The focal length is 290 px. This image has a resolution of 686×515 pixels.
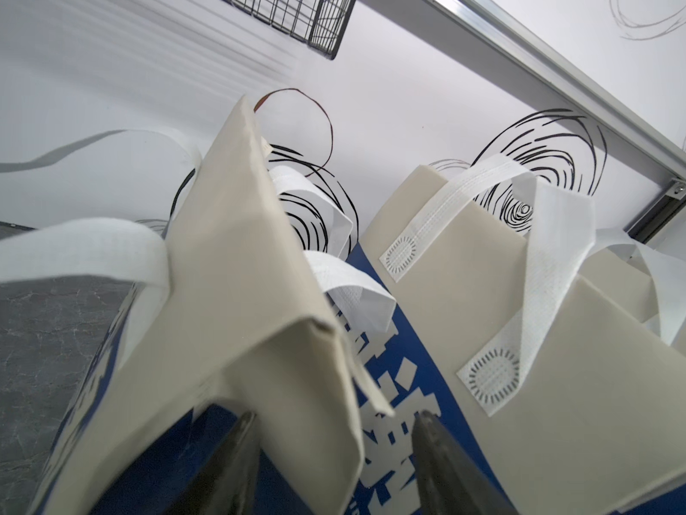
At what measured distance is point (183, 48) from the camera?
13.14 inches

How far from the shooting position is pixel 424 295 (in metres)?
0.19

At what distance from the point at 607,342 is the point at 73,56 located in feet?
1.67

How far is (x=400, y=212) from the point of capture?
0.743 ft

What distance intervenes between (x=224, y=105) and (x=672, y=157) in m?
0.78

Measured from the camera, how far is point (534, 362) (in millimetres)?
131

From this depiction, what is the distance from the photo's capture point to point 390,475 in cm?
15.9

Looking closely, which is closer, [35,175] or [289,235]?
[289,235]

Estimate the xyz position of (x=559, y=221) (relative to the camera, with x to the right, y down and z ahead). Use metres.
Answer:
(0.109, -0.017, 0.149)

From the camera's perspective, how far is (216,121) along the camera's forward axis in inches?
15.03

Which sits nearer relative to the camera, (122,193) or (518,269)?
(518,269)

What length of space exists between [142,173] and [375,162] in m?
0.34

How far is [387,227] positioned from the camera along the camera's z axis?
23.1cm

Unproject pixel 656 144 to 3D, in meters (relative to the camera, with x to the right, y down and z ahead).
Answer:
(0.549, -0.185, 0.523)

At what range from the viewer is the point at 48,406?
229 mm

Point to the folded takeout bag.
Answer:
(246,266)

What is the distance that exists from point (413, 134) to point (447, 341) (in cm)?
37.2

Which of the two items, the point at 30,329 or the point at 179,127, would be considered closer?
the point at 30,329
